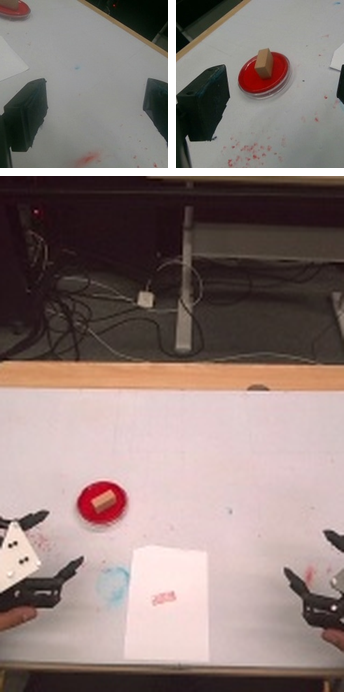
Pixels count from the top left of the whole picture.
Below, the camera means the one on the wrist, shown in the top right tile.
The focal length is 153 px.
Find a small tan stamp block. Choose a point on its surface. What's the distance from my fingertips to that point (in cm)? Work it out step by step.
Where the fingertips would meet: pixel (282, 77), depth ≈ 10.8 cm
Small tan stamp block: pixel (264, 63), depth ≈ 19.0 cm
Forward = object depth − fingertip depth = 19.0 − 10.8 = 8.2 cm
Right of the fingertips ≈ -1.8 cm
Down from the fingertips ≈ -2.1 cm
Distance = √(forward² + right² + down²) = √(8.2² + (-1.8)² + (-2.1)²) = 8.7 cm
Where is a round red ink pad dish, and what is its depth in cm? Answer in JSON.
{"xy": [251, 79], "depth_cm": 21.7}
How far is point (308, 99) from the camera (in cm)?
18.1
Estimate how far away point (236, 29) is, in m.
0.365
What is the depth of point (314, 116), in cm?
16.6
